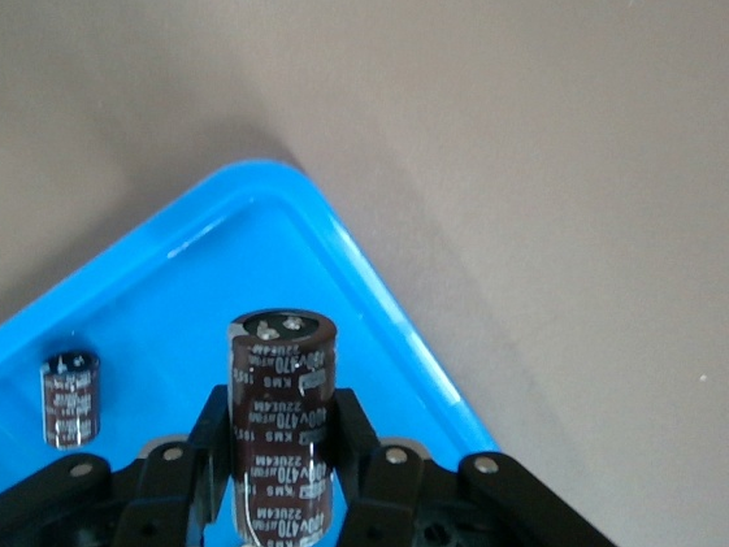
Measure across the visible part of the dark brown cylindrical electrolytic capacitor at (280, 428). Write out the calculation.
True span ≈ 2.6 cm
Edges: (230, 427), (329, 429)
Apparent span = √((329 − 230)² + (429 − 427)²) = 99 px
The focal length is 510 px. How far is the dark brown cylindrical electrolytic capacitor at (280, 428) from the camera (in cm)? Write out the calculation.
Depth = focal length × true span ÷ apparent span = 510 × 2.6 ÷ 99 = 13.4 cm
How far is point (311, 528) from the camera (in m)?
0.132
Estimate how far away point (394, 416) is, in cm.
31.1
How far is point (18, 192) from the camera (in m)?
0.263
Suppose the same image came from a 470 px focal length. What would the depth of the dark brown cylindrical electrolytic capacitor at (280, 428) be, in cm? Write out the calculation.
Depth = focal length × true span ÷ apparent span = 470 × 2.6 ÷ 99 = 12.3 cm
